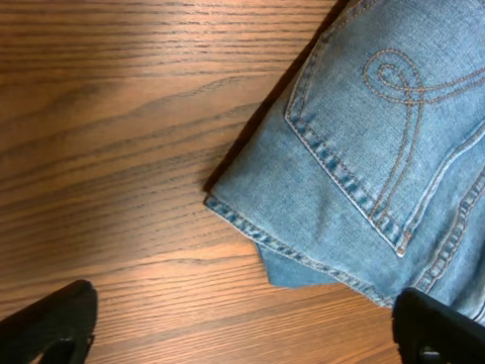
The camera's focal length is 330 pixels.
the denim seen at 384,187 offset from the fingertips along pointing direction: 107 mm.
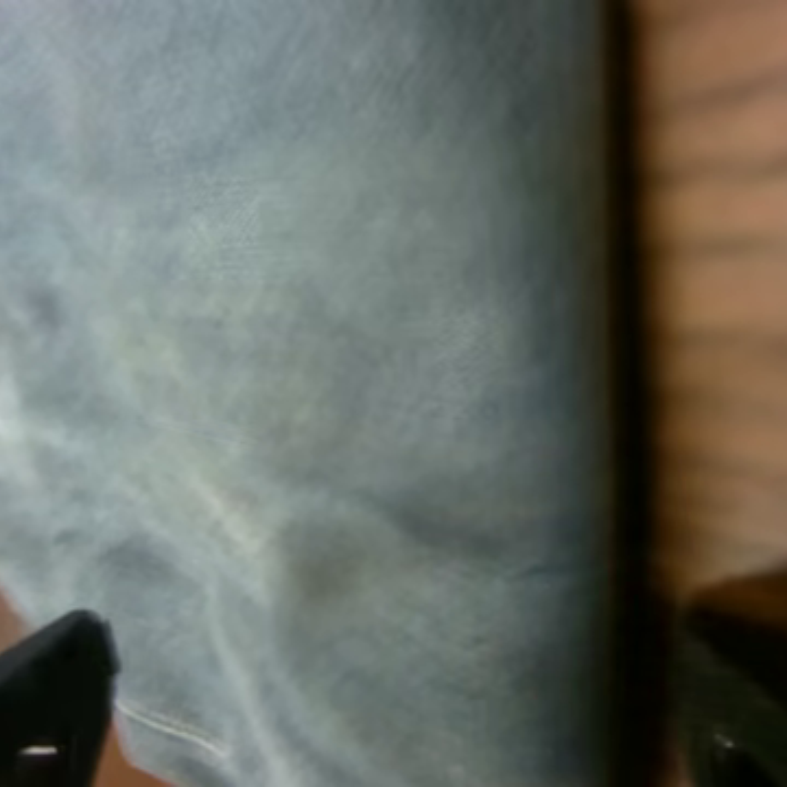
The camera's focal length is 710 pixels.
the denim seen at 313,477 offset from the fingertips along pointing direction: 28 mm.
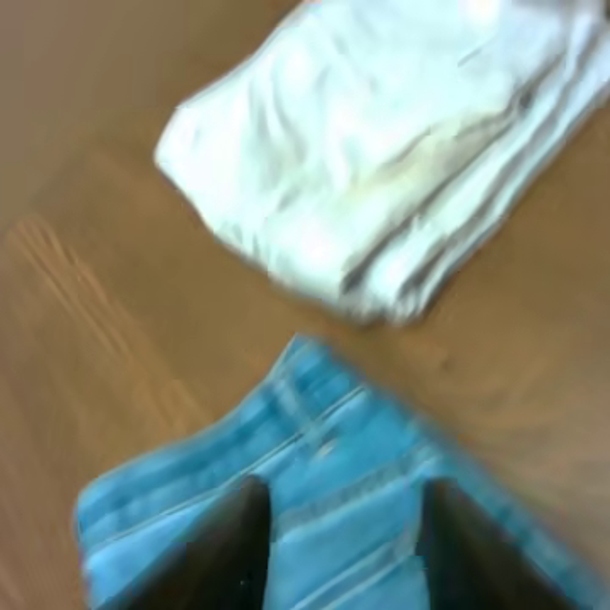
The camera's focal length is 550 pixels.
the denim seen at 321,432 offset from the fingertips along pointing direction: 164 mm.
